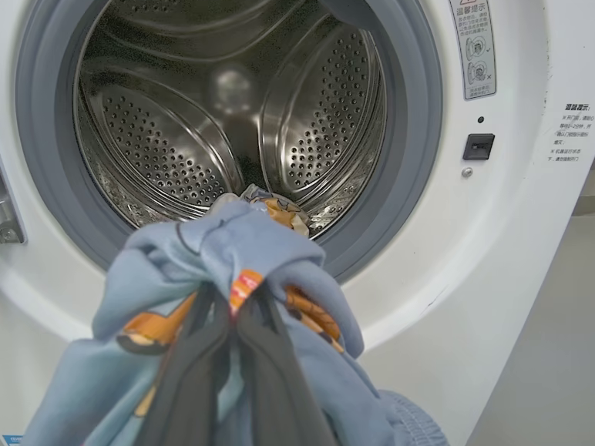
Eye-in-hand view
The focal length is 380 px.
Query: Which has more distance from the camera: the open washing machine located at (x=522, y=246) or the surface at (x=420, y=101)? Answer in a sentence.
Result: It would be the open washing machine located at (x=522, y=246).
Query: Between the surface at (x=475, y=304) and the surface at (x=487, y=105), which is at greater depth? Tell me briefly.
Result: The surface at (x=475, y=304), I'd say.
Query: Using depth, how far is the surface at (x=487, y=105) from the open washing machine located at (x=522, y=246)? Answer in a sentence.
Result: They're about 135 millimetres apart.
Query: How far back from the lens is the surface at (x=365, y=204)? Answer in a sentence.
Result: It's about 365 millimetres away.
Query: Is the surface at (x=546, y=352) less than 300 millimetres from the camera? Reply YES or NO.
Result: NO
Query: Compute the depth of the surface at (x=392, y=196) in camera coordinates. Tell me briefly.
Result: Estimated at 342 millimetres.
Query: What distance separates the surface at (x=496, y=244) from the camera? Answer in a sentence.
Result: The surface at (x=496, y=244) sits about 362 millimetres away.
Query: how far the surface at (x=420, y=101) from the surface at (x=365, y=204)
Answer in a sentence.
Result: That's roughly 104 millimetres.
